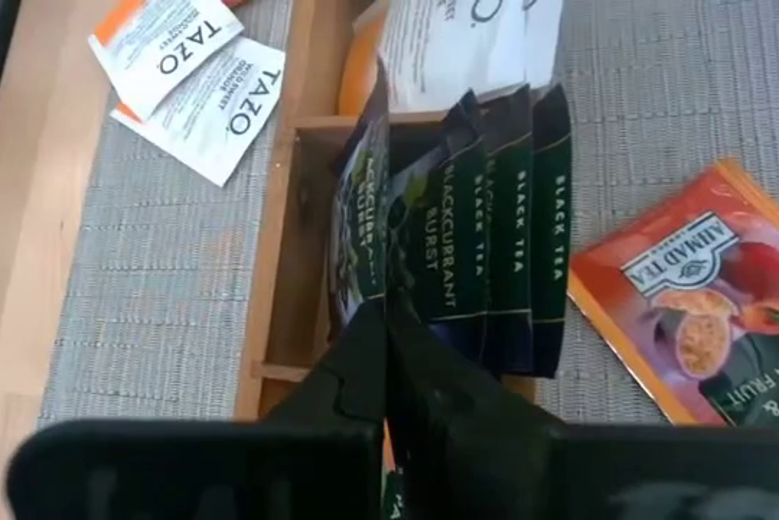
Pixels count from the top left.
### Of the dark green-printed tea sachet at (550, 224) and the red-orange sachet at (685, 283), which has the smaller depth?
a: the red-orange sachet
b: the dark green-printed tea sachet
b: the dark green-printed tea sachet

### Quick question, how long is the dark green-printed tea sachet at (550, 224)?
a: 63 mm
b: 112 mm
a: 63 mm

